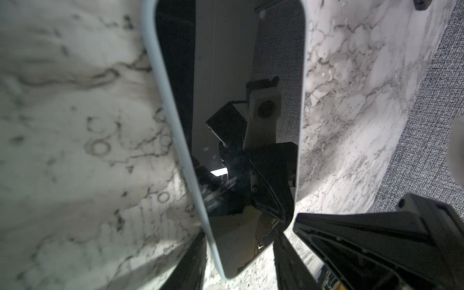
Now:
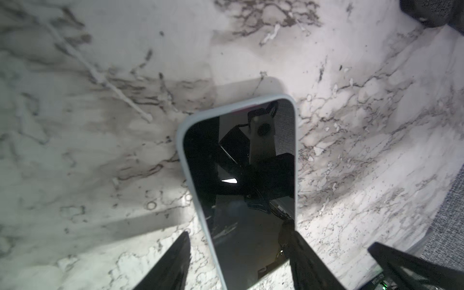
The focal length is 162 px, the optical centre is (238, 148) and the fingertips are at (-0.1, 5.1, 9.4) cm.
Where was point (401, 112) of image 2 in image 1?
[374, 74]
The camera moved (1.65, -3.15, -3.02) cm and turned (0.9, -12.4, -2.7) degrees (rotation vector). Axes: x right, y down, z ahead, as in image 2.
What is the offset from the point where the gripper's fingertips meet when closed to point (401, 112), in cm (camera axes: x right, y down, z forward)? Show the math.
Same point in image 1: (374, 74)
Lens distortion: small
Without the rotation = (374, 74) rotated by (-0.9, 12.4, 2.7) degrees = (451, 68)
Parallax in x = 451 - 401 = 50 px
Pixels from centre = 451 - 238 = 213 px
Depth = (focal length * move right - pixels from centre * move ahead) / parallax = (162 * 1.65 - 213 * (-3.02)) / 50 = (267.3 - (-643.26)) / 50 = 910.56 / 50 = 18.2 cm
Right of the camera = (x - centre x) * depth / focal length = (401 - 238) * 18.2 / 162 = 18.3 cm
Down from the camera = (y - centre y) * depth / focal length = (112 - 148) * 18.2 / 162 = -4.0 cm
From the fingertips = (right, down, depth) - fingertips = (18.3, -4.0, 18.2) - (-0.1, 5.1, 9.4) = (18.4, -9.1, 8.8) cm
If I closed now, would that point be between the fingertips? no
